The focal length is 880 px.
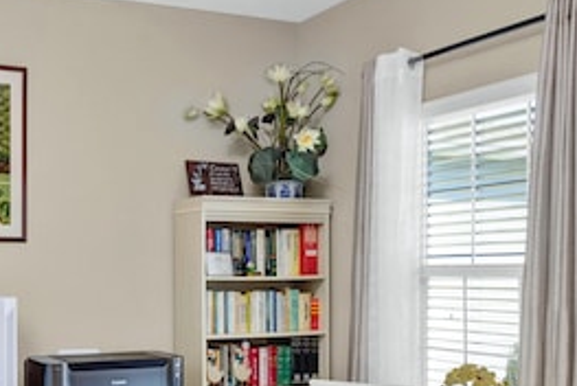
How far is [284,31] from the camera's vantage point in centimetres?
495

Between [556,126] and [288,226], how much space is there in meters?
1.72

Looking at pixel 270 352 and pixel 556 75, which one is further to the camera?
pixel 270 352

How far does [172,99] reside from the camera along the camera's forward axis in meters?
4.57

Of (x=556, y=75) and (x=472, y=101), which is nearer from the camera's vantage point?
(x=556, y=75)

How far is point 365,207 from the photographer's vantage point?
418cm

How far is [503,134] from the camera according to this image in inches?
145

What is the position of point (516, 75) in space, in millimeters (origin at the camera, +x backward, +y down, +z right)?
(-3585, -443, 876)

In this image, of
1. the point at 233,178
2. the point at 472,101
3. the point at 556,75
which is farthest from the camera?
the point at 233,178

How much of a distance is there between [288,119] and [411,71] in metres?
0.77

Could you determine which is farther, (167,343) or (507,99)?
(167,343)

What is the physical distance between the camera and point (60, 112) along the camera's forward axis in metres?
4.26

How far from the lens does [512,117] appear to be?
12.0ft

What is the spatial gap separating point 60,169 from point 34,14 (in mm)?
749

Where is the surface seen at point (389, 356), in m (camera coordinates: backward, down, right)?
(-3.95, 0.74, 0.45)

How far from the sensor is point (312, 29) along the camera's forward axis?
4.87 metres

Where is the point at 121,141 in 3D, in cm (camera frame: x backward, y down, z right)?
(-440, -26, -84)

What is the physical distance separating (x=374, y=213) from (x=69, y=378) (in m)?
1.57

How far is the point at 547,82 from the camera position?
10.6ft

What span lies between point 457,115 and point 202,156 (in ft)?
4.52

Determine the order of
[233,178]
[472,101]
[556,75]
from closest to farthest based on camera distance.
[556,75] → [472,101] → [233,178]

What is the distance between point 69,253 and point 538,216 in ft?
7.21

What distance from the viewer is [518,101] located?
3631mm
